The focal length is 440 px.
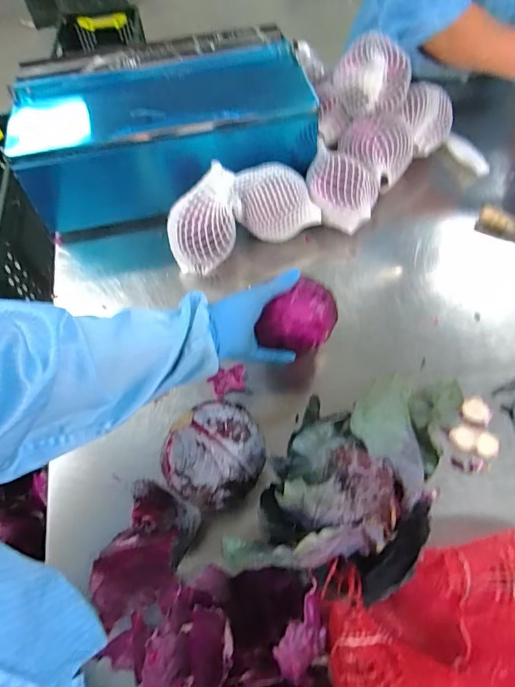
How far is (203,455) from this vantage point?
1.583ft

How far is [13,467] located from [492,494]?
55.2 centimetres

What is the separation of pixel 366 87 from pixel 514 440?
1.994 feet

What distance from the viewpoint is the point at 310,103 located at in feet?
2.38

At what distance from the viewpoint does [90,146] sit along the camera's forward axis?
688 mm

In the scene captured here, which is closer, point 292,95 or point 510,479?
point 510,479

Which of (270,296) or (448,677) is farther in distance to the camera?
(270,296)

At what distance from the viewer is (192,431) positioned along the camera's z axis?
1.634 ft

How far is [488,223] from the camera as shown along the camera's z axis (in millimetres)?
791

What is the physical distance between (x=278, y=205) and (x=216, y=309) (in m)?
0.28

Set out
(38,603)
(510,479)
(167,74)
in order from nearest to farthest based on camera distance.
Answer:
1. (38,603)
2. (510,479)
3. (167,74)

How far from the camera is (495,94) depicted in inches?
41.62

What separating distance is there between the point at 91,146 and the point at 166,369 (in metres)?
0.44

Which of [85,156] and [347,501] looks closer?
[347,501]

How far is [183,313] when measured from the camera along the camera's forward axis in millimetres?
494

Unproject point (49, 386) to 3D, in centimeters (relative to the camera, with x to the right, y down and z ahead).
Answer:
(-16.9, 3.5, 35.8)

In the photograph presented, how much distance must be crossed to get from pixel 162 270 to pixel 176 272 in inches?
1.09

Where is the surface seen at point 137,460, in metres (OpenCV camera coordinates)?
(-0.167, 0.163, 0.613)

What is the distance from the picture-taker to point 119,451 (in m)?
0.62

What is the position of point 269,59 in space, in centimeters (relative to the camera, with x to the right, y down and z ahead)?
(2.1, -50.3, 78.1)

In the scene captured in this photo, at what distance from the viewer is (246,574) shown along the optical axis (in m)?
0.53

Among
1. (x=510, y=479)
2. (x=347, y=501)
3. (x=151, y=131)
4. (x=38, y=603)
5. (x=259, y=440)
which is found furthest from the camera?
(x=151, y=131)

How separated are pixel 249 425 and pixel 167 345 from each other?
13.7 cm
